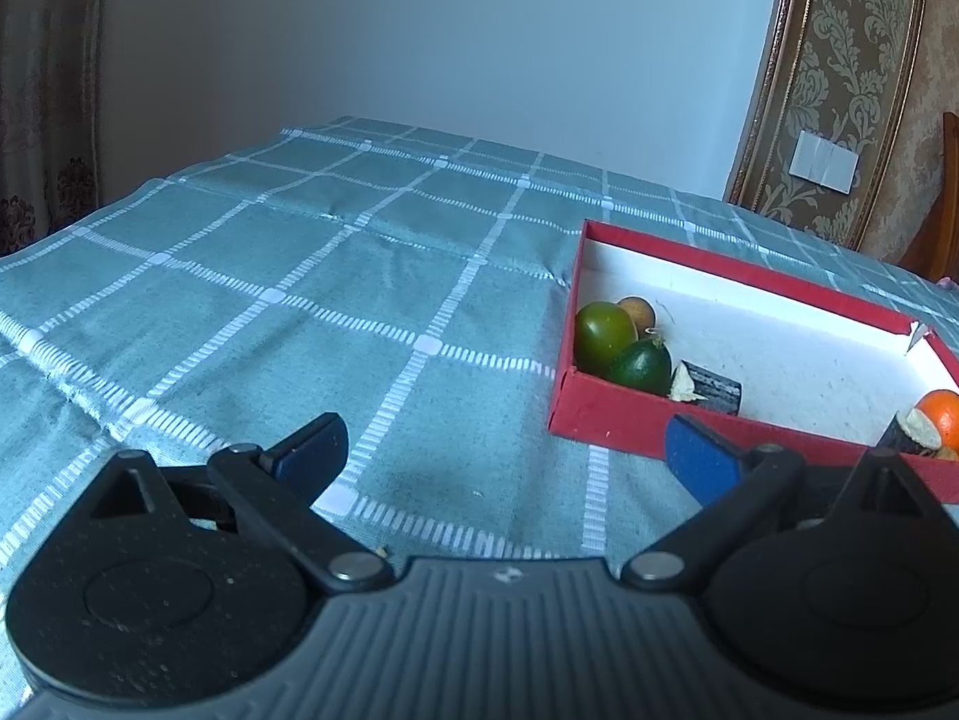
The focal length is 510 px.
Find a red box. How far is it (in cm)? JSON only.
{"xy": [845, 334], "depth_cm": 34.0}
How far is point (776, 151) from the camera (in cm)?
81.2
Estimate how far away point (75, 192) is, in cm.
71.9
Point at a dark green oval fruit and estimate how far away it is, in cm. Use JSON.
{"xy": [643, 366], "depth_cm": 20.5}
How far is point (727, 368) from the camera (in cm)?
27.2
